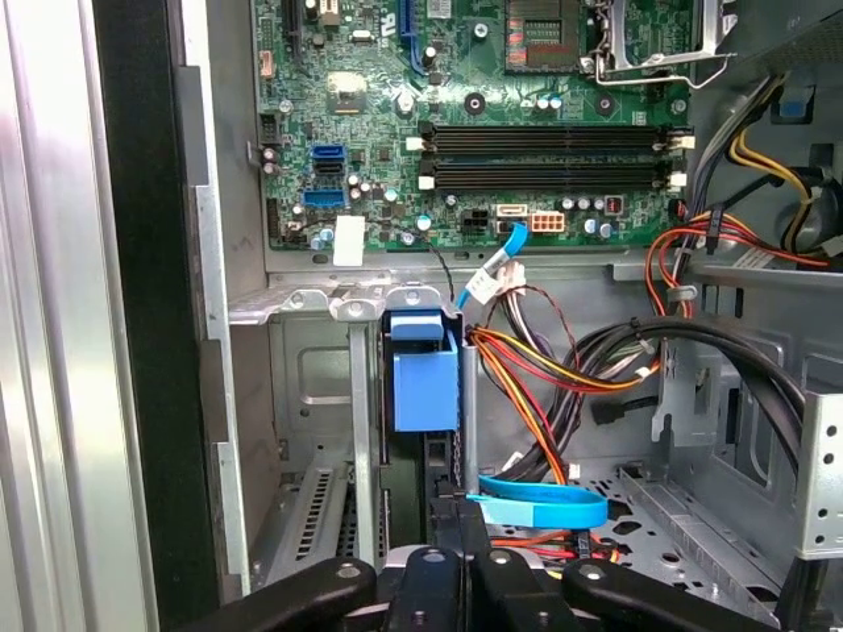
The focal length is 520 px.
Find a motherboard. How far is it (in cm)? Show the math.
Pixel: (449, 121)
Endpoints: (258, 125), (685, 125)
Apparent size = 685 - 258 = 427 px
Actual size: about 23.9 cm
Depth = focal length * actual size / apparent size = 520 * 23.9 / 427 = 29.1 cm
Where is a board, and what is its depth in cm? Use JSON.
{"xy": [356, 95], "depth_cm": 29.1}
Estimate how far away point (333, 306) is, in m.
0.167
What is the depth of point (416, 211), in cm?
30.2
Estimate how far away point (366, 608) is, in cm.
10.2
